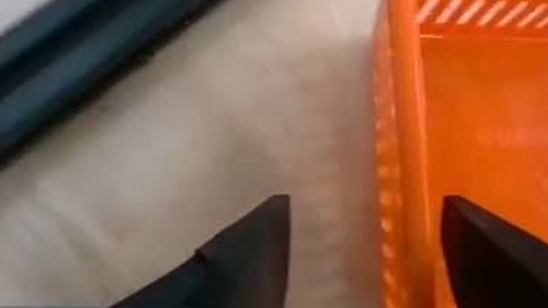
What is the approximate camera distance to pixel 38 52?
130mm

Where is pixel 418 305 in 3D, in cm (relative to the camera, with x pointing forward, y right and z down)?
(8.2, 2.6, 2.7)

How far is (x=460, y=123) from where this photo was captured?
139mm

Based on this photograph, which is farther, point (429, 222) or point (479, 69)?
point (479, 69)

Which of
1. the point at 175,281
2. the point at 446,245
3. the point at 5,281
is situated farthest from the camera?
the point at 5,281

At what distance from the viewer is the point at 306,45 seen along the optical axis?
14.0cm

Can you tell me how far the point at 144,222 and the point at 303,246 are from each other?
4.4 centimetres

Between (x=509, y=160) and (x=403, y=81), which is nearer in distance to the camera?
(x=403, y=81)

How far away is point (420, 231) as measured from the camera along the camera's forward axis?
0.08 metres

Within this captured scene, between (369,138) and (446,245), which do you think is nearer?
(446,245)

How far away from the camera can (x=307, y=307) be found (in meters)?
0.14

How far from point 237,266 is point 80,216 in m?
0.07

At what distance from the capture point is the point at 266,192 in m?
0.14

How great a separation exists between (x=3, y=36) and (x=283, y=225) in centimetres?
9.2

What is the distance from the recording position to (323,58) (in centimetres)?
14.0

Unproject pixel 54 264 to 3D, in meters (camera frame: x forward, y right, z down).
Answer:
(0.129, -0.056, 0.028)

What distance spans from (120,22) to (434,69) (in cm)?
9.2

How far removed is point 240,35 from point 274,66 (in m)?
0.01

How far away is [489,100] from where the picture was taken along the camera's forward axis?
0.14m

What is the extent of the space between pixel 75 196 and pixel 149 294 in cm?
7.6

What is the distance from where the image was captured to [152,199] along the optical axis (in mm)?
132

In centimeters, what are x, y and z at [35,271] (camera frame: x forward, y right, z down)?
(12.8, -6.1, 3.0)

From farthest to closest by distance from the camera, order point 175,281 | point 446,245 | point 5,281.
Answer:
point 5,281, point 446,245, point 175,281
